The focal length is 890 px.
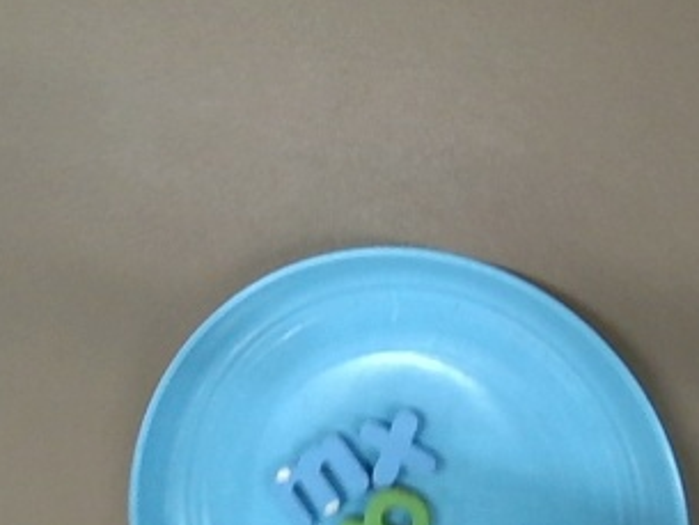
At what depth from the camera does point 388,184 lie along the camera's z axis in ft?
1.083

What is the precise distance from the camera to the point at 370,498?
0.329m

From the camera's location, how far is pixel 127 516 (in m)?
0.361

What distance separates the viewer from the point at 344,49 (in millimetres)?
332

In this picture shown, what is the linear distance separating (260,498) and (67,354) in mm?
100

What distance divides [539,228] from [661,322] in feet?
0.174

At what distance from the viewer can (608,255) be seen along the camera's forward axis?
0.312 m

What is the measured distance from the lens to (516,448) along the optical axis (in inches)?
12.44

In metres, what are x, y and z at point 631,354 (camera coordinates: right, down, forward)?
(0.099, 0.032, 0.311)

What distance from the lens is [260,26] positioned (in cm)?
34.0

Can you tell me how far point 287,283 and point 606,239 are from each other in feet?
0.372

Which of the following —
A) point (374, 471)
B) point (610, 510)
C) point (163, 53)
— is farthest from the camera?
point (163, 53)

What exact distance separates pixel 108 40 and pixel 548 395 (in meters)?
0.219

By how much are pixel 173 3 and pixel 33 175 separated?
0.091 meters

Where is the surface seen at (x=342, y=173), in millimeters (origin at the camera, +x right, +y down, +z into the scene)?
(-3, -33, 334)

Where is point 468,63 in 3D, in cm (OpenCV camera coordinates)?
(4.3, -7.2, 32.2)

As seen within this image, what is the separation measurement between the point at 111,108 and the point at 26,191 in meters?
0.051

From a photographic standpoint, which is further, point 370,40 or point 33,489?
point 33,489

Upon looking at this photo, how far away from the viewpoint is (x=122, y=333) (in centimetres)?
35.8

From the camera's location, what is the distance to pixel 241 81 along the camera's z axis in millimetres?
342

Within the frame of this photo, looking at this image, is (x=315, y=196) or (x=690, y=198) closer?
(x=690, y=198)

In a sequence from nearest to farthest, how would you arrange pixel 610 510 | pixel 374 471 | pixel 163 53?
pixel 610 510, pixel 374 471, pixel 163 53

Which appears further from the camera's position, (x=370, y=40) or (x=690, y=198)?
(x=370, y=40)
